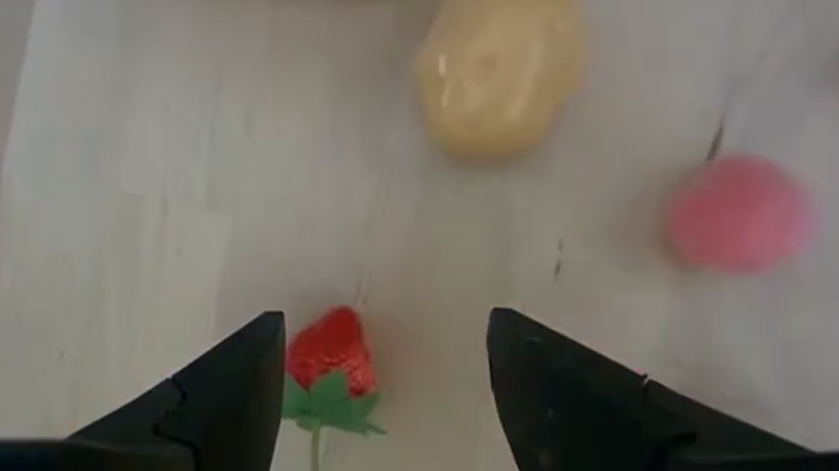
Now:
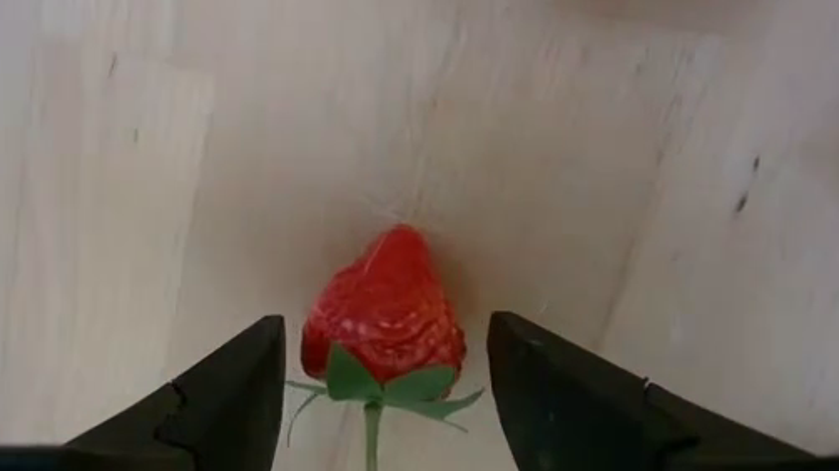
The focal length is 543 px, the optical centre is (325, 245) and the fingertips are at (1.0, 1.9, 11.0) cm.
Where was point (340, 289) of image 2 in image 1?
[300, 341]
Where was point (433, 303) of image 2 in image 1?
[358, 352]
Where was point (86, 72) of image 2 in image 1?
[145, 215]
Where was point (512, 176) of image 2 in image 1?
[418, 268]
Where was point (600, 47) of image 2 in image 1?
[461, 191]
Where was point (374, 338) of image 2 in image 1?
[321, 368]
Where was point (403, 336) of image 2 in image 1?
[340, 367]
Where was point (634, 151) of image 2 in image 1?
[490, 245]
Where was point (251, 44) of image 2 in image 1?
[255, 194]
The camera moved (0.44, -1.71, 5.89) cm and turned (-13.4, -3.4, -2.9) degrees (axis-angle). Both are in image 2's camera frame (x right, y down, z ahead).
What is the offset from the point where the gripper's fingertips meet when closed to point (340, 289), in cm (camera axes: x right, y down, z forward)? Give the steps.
Same point in image 1: (300, 341)
Lens distortion: small
With the camera's turn undone = (300, 341) rotated by (13.4, 3.4, 2.9) degrees = (331, 212)
Disparity in y = 212 − 289 = -77 px
Pixels from centre = 212 − 245 = -33 px
Depth = (focal length × move down − pixels from centre × move ahead) / disparity = (543 × (-1.71) − (-33) × 5.89) / (-77) = (-928.53 − (-194.37)) / (-77) = -734.16 / (-77) = 9.5 cm
Right of the camera = (x − centre x) × depth / focal length = (340 − 325) × 9.5 / 543 = 0.3 cm
Down from the camera = (y − centre y) × depth / focal length = (289 − 245) × 9.5 / 543 = 0.8 cm
Offset = (right, down, depth) − fingertips = (0.3, 0.8, 9.5) − (1.0, 1.9, 11.0) = (-0.7, -1.1, -1.5) cm
Between the fingers? maybe
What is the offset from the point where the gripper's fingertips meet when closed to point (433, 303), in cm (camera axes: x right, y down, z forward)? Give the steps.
Same point in image 1: (358, 352)
Lens distortion: small
With the camera's turn undone = (358, 352) rotated by (13.4, 3.4, 2.9) degrees = (388, 226)
Disparity in y = 226 − 303 = -77 px
Pixels from centre = 226 − 245 = -19 px
Depth = (focal length × move down − pixels from centre × move ahead) / disparity = (543 × (-1.71) − (-19) × 5.89) / (-77) = (-928.53 − (-111.91)) / (-77) = -816.62 / (-77) = 10.6 cm
Right of the camera = (x − centre x) × depth / focal length = (433 − 325) × 10.6 / 543 = 2.1 cm
Down from the camera = (y − centre y) × depth / focal length = (303 − 245) × 10.6 / 543 = 1.1 cm
Offset = (right, down, depth) − fingertips = (2.1, 1.1, 10.6) − (1.0, 1.9, 11.0) = (1.1, -0.8, -0.4) cm
Between the fingers? yes
